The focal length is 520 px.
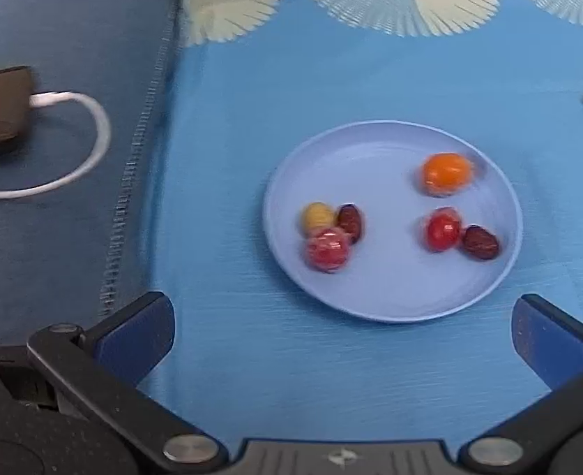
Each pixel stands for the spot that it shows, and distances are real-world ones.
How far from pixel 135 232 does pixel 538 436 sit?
0.365 meters

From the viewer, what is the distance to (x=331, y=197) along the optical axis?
1.385ft

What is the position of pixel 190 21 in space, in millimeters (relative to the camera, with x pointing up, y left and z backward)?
(268, 133, -609)

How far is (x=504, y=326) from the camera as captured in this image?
34.5 cm

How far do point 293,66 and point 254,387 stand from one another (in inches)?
14.12

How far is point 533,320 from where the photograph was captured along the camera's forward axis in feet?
0.403

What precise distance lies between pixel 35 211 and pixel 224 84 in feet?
1.012

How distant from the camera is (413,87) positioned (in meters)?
0.515

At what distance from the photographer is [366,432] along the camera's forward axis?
12.38 inches

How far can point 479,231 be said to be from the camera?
1.228ft

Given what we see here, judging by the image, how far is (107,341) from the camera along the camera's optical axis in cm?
10.8

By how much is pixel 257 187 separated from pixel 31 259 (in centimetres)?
21.9

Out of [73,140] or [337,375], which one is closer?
[73,140]

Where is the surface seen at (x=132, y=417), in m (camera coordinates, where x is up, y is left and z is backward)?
(-0.027, 0.024, -0.073)

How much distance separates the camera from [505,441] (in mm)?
63

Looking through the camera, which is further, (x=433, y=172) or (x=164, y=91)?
(x=164, y=91)

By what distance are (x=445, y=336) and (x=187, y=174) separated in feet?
0.835

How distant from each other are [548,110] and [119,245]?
0.430 meters

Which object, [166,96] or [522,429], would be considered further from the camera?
[166,96]

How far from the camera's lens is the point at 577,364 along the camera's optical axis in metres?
0.098

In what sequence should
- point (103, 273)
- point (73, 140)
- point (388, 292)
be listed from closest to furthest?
1. point (73, 140)
2. point (103, 273)
3. point (388, 292)

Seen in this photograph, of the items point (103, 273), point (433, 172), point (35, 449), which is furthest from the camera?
point (433, 172)

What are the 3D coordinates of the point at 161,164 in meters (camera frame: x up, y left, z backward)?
(0.063, 0.117, -0.453)
